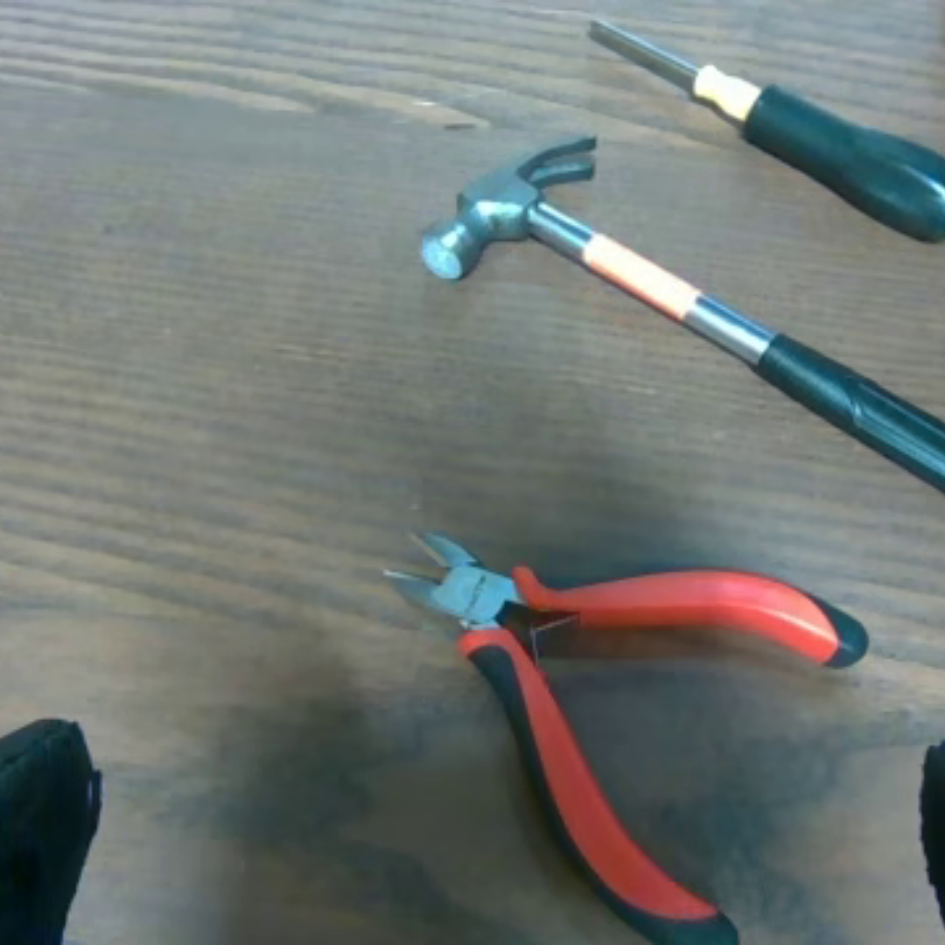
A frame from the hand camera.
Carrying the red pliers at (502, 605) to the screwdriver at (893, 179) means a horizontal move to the right in the frame.
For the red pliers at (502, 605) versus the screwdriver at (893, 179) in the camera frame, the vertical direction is down.
